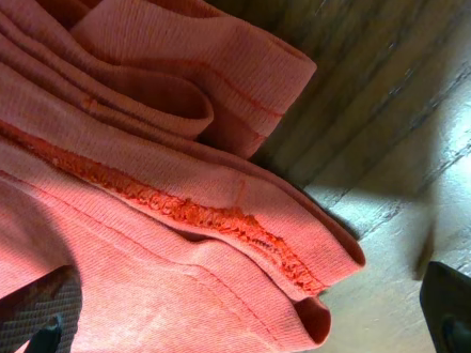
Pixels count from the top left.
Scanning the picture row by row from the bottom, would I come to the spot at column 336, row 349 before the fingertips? yes
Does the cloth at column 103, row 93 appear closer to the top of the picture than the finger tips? yes
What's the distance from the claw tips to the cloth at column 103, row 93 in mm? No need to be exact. 64
